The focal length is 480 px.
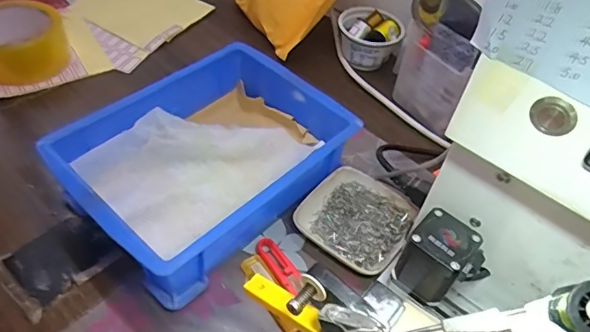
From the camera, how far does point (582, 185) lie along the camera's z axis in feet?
0.800

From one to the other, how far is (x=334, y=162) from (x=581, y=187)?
10.07 inches

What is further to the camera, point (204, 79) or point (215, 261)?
point (204, 79)

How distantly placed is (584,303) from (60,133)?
1.323 ft

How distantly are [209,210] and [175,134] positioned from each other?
0.273 ft

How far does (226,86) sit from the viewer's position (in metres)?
0.539

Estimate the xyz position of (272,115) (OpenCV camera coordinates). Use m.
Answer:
(-0.025, -0.056, 0.536)

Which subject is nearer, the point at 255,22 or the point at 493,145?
the point at 493,145

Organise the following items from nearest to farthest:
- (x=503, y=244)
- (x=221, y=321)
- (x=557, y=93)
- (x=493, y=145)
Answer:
(x=557, y=93), (x=493, y=145), (x=503, y=244), (x=221, y=321)

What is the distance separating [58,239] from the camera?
43.5cm

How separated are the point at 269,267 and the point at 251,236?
0.108ft

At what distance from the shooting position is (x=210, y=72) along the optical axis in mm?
507

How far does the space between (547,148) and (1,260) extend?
43.8 centimetres

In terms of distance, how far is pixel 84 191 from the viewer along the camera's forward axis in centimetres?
38.8

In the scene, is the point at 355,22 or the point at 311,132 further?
the point at 355,22

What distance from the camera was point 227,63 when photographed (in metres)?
0.511

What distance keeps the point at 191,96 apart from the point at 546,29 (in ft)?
1.220

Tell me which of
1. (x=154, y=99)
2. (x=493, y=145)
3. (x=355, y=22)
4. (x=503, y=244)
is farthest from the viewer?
(x=355, y=22)

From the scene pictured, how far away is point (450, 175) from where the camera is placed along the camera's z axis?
0.344 meters

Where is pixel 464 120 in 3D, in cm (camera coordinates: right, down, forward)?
(9.5, -2.6, 26.9)

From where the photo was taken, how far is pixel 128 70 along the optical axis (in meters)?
0.625

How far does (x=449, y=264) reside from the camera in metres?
0.325

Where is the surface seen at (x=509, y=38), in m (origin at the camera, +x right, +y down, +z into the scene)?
(0.101, -0.061, 0.227)
